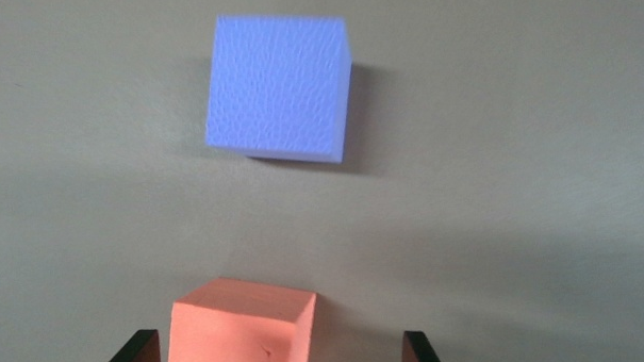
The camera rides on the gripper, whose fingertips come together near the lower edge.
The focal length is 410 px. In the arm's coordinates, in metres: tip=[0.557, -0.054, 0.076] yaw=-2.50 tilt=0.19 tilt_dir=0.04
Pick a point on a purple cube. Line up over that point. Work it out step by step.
Purple cube: at (278, 86)
Where the gripper would land: (292, 336)
Offset right in the image: about -0.004 m
Offset up in the image: about 0.114 m
Image right, in the arm's axes = (cos(yaw), sin(yaw)) = (cos(-2.50), sin(-2.50)) = (-0.801, -0.598)
Image up, in the arm's axes = (-sin(yaw), cos(yaw)) = (0.598, -0.801)
Move = offset right * image right + offset up * image up = -0.004 * (-0.801, -0.598) + 0.114 * (0.598, -0.801) = (0.071, -0.089) m
Goal = tip + move = (0.557, -0.054) + (0.071, -0.089) = (0.628, -0.143) m
Distance to move = sqrt(0.071^2 + (-0.089)^2) = 0.114 m
Lined up to begin with (within 0.02 m)? 0.114 >= 0.02, so no
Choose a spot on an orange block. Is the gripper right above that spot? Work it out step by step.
Orange block: at (243, 360)
Where the gripper would land: (292, 336)
Offset right in the image: about -0.023 m
Offset up in the image: about -0.011 m
Image right, in the arm's axes = (cos(yaw), sin(yaw)) = (cos(-2.50), sin(-2.50)) = (-0.801, -0.598)
Image up, in the arm's axes = (-sin(yaw), cos(yaw)) = (0.598, -0.801)
Move = offset right * image right + offset up * image up = -0.023 * (-0.801, -0.598) + (-0.011) * (0.598, -0.801) = (0.012, 0.023) m
Goal = tip + move = (0.557, -0.054) + (0.012, 0.023) = (0.569, -0.031) m
Distance to move = sqrt(0.012^2 + 0.023^2) = 0.026 m
Lined up (within 0.02 m)? 0.026 >= 0.02, so no
